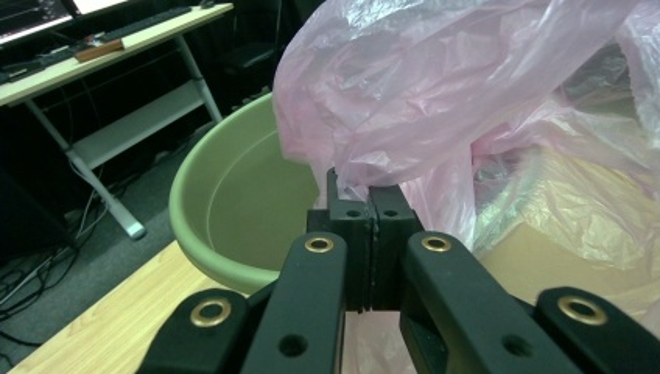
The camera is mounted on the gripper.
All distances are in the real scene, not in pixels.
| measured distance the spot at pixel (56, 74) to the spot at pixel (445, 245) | 1.5 metres |
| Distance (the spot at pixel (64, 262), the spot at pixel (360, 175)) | 2.0 metres |
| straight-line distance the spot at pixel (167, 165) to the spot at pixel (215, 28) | 0.9 metres |
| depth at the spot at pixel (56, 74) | 1.2 metres |
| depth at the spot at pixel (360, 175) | 0.1 metres |
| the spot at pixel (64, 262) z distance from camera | 1.6 metres |
